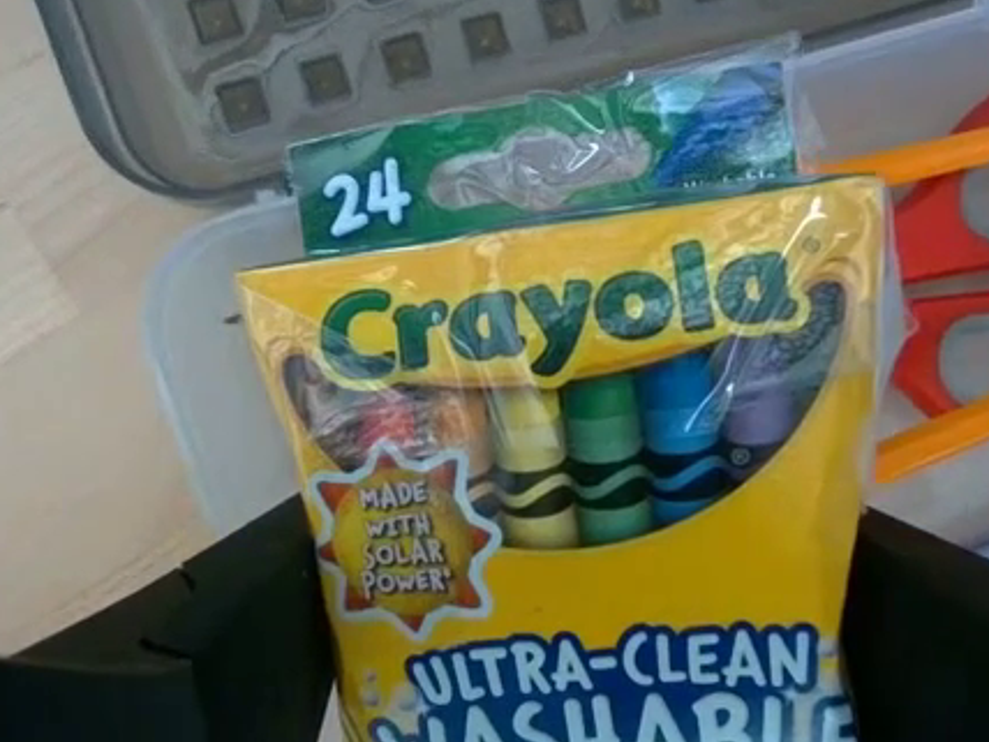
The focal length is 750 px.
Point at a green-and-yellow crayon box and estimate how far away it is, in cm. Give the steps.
Location: (571, 391)
Opposite edges: (322, 564), (864, 484)
Size in the image = √((864 − 322)² + (564 − 484)²) = 548 px
True size ≈ 5.8 cm
Depth = focal length × true size / size in the image = 750 × 5.8 / 548 = 7.9 cm
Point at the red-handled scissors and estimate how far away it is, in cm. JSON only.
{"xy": [946, 246], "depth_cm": 15.7}
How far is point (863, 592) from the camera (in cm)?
8.0
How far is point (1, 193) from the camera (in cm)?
14.5
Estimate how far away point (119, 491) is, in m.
0.148
